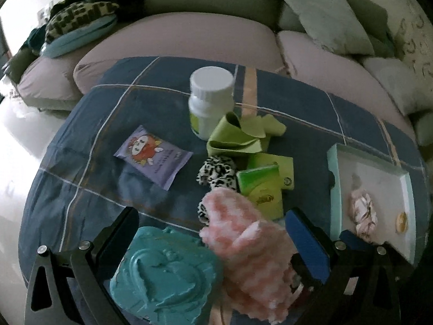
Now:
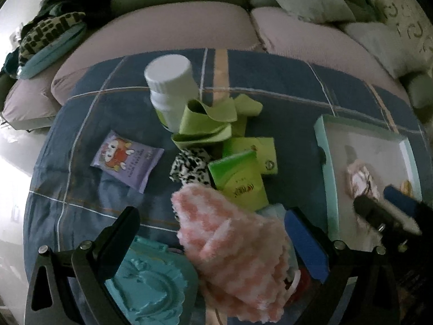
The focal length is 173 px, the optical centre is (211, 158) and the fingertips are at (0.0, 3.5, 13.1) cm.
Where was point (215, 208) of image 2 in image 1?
[243, 211]
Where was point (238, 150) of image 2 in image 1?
[262, 164]
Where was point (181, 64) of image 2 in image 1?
[226, 77]
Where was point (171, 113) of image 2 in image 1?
[207, 121]
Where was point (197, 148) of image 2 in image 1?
[225, 157]
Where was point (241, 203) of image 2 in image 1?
[262, 210]
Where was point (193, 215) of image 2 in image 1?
[224, 215]
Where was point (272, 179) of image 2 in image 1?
[287, 194]
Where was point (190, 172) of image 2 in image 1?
[220, 177]
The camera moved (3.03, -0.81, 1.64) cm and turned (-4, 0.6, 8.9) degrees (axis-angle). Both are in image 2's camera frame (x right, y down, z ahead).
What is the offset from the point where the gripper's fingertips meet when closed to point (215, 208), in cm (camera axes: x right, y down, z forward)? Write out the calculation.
Match in image 1: (243, 211)
Lens distortion: small
Corrected for the turn = (243, 211) rotated by (4, -0.6, -8.9) degrees = (247, 193)
Disparity in x = 247 - 215 = 32 px
Pixels from centre = 247 - 211 = 36 px
Depth = (focal length * move right - pixels from centre * move ahead) / disparity = (173 * 3.03 - 36 * 1.64) / 32 = (524.19 - 59.04) / 32 = 465.15 / 32 = 14.5 cm
Right of the camera = (x - centre x) * depth / focal length = (215 - 211) * 14.5 / 173 = 0.3 cm
Down from the camera = (y - centre y) * depth / focal length = (208 - 158) * 14.5 / 173 = 4.2 cm
From the fingertips = (right, down, depth) - fingertips = (0.3, 4.2, 14.5) - (0.0, 3.5, 13.1) = (0.3, 0.7, 1.4) cm
Is that point where the fingertips would close? maybe
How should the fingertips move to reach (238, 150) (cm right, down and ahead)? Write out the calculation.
Match in image 1: (262, 164)
Lens distortion: small
Corrected for the turn = (262, 164) rotated by (4, -0.6, -8.9) degrees = (260, 144)
Disparity in x = 260 - 238 = 22 px
Pixels from centre = 260 - 211 = 49 px
Depth = (focal length * move right - pixels from centre * move ahead) / disparity = (173 * 3.03 - 49 * 1.64) / 22 = (524.19 - 80.36) / 22 = 443.83 / 22 = 20.2 cm
Right of the camera ≈ 3.3 cm
Down from the camera ≈ -0.9 cm
From the fingertips = (right, down, depth) - fingertips = (3.3, -0.9, 20.2) - (0.0, 3.5, 13.1) = (3.3, -4.4, 7.1) cm
Is that point where the fingertips would close? no
